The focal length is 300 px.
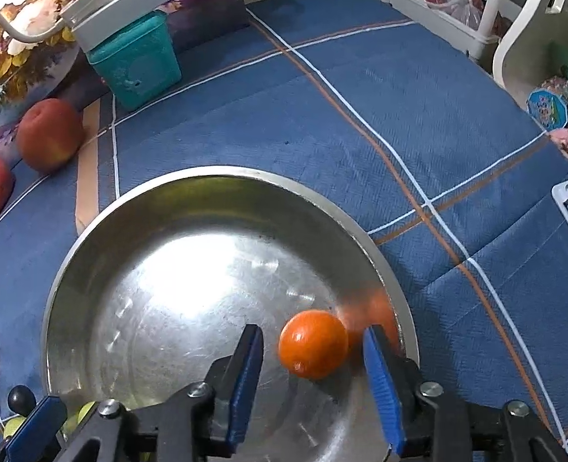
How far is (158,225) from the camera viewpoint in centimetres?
19.4

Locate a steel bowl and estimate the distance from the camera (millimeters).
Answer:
[125,212], 184 millimeters

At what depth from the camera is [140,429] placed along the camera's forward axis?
0.202 feet

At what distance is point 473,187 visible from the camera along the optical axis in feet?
0.637

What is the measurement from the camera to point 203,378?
163 millimetres

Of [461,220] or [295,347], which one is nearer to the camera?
[295,347]

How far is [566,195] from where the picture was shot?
0.178 meters

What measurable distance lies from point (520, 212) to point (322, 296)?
169 mm

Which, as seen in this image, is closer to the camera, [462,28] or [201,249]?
[201,249]

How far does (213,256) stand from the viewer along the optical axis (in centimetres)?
19.2

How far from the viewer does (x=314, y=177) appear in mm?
209

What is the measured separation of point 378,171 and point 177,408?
191 millimetres

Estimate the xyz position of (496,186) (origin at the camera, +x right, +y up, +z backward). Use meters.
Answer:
(0.164, 0.038, -0.193)

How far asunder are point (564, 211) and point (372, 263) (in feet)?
0.654

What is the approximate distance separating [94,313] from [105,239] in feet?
0.175

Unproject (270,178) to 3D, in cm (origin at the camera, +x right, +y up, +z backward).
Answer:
(-0.8, 3.1, -17.4)

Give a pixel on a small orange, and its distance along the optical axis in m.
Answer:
[312, 343], 0.134 m

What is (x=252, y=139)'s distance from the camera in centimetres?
23.0

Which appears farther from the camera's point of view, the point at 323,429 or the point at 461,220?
the point at 461,220
